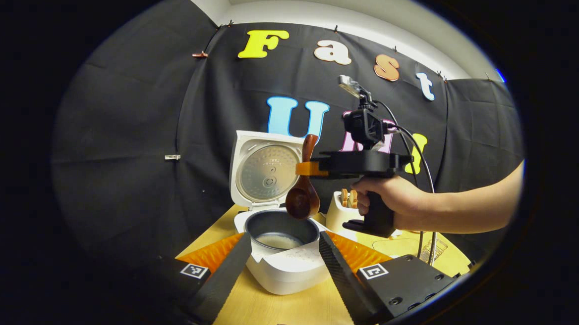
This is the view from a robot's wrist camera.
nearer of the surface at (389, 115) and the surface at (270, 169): surface at (270, 169)
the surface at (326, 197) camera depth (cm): 86.3
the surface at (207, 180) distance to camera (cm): 83.1
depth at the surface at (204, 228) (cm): 85.8
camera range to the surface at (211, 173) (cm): 82.8
